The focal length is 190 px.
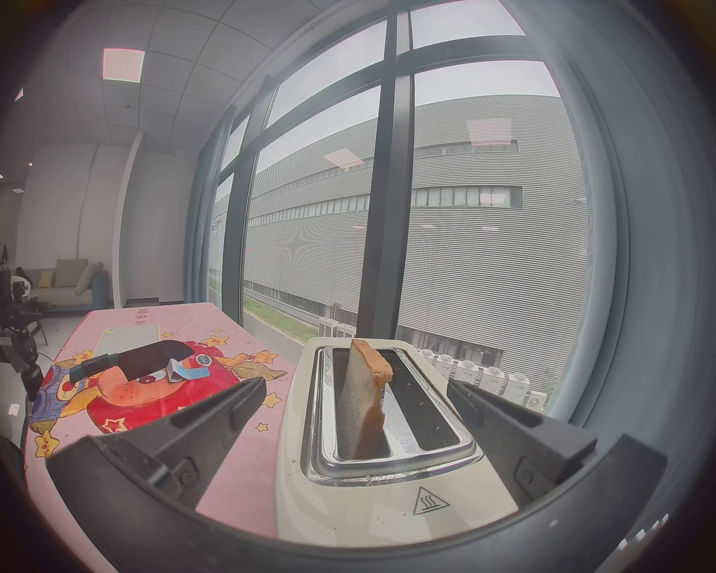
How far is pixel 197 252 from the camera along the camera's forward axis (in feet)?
5.573

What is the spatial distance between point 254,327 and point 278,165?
1230 millimetres

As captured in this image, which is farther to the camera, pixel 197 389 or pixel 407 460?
pixel 197 389

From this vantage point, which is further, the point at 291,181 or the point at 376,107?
the point at 291,181

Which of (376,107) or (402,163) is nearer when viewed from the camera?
(402,163)

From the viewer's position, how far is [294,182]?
41.54 inches

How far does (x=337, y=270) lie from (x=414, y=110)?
75.3 centimetres

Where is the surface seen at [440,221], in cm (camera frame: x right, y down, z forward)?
(26.4, -20.5, 57.0)

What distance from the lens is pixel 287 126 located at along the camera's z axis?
3.635ft

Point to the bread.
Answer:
(361,404)

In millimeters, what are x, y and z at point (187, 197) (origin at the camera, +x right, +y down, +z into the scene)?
(-2791, -1458, 2385)

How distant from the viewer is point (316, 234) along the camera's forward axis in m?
0.934

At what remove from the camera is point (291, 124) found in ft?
3.541

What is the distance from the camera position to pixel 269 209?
4.065 feet

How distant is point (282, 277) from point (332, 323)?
472 mm

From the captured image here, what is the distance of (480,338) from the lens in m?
0.503

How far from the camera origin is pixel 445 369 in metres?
0.556

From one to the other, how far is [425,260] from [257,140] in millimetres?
1758
